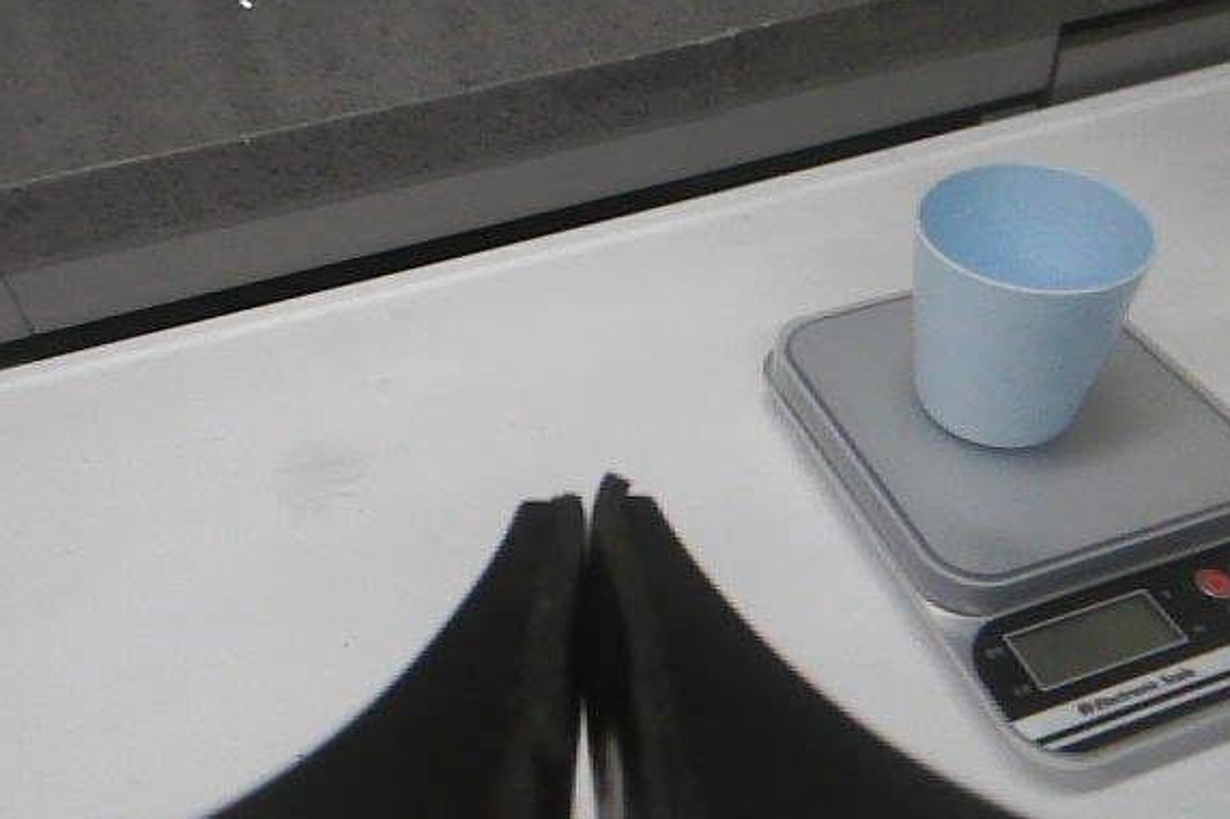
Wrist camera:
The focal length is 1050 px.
depth from camera for the scale
Answer: Roughly 36.0 cm from the viewpoint.
Give me the direct distance from the scale at (1087, 570) to the cup at (1028, 254).
Answer: Roughly 11.5 cm.
Along its longest axis, how long is the cup?
Answer: Approximately 10.0 cm.
